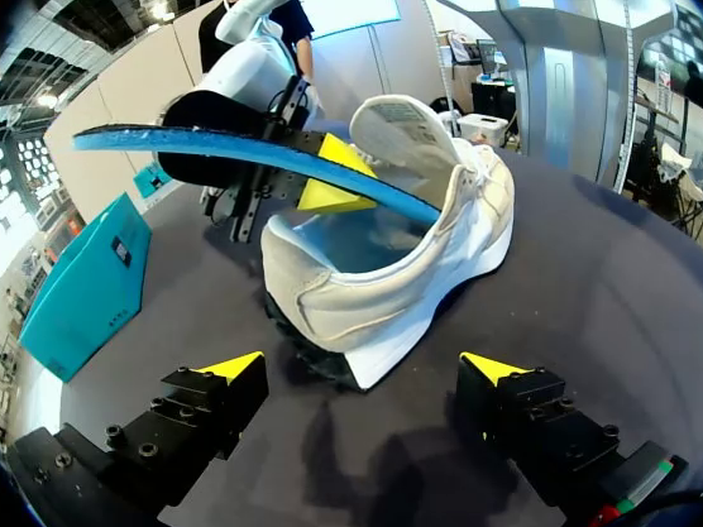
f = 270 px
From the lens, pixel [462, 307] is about 0.206 meters away.
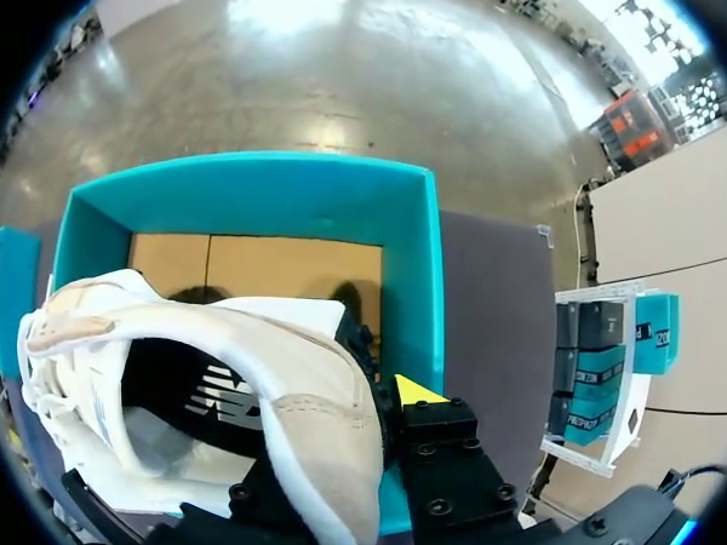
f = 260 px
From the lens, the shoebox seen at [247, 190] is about 0.191 meters away.
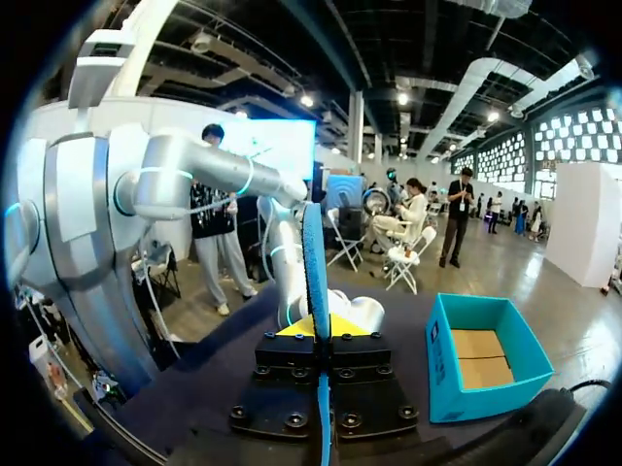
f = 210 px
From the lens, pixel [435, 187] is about 6.012 meters away.
